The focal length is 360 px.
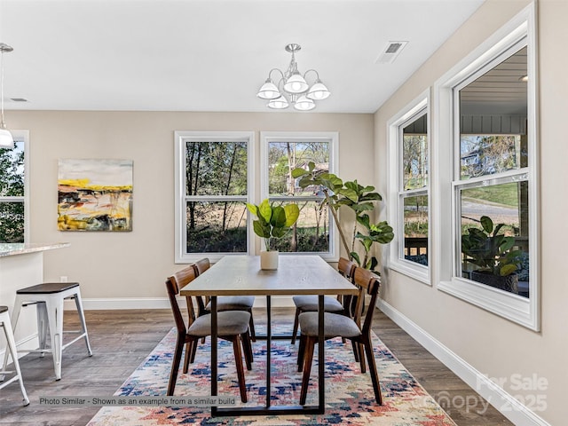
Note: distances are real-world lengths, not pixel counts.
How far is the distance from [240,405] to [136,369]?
1.05 meters

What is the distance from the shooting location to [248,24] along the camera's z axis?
2578 mm

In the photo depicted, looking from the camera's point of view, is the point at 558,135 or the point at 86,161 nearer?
the point at 558,135

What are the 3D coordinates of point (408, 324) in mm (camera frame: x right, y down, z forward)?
(1249, 1116, 3625)

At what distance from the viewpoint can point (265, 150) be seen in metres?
4.79

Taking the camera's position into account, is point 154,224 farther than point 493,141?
Yes

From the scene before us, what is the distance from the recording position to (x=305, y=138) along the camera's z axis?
4.83 metres

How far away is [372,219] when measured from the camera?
4863 mm

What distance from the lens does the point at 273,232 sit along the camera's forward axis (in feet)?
8.50

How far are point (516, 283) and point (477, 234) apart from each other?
0.54 m

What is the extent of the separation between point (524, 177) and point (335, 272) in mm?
1317

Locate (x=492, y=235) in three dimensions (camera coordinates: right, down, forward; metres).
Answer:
(1.43, 0.16, 2.48)

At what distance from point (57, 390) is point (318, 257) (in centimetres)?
230

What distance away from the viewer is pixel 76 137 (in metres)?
4.67

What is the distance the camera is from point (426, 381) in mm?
2588

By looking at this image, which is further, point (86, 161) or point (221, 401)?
point (86, 161)

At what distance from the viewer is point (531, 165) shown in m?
1.94

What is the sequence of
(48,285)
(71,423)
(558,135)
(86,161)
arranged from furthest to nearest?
(86,161)
(48,285)
(71,423)
(558,135)

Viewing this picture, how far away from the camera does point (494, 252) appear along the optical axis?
245 centimetres

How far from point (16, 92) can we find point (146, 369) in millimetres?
3392

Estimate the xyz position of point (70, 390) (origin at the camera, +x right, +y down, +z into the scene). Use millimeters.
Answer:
(-1474, 1229, 2498)

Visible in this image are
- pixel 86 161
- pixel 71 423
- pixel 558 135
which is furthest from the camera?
pixel 86 161

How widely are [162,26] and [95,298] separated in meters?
3.54
